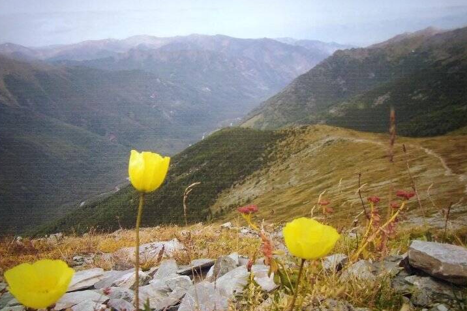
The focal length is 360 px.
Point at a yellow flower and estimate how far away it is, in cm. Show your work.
Location: (39, 282)
Edges: (8, 287), (74, 274)
Size in the image = sqrt((74 - 8)**2 + (287 - 274)**2) = 67 px
Real size ~ 4.6 cm
Depth = focal length * real size / size in the image = 360 * 4.6 / 67 = 24.7 cm
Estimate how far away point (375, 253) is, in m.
0.382
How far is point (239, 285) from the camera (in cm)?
36.0
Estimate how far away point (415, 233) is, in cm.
40.6
